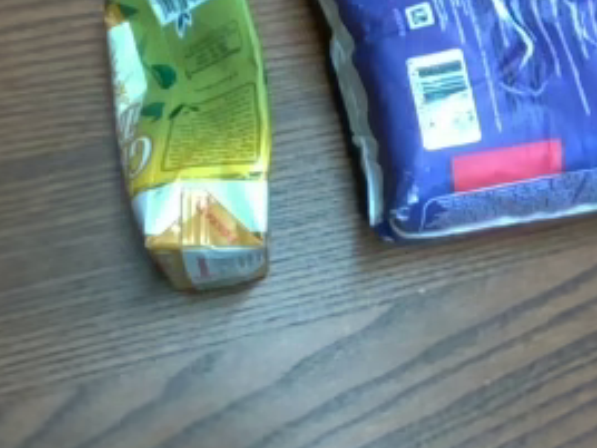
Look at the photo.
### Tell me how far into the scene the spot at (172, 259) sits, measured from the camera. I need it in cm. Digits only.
22.5

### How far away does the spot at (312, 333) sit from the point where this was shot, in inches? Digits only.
10.7

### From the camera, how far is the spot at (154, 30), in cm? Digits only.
25.8

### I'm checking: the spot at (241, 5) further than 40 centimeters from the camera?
No

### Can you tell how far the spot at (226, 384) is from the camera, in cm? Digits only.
26.3

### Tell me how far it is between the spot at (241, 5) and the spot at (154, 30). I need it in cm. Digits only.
4.1

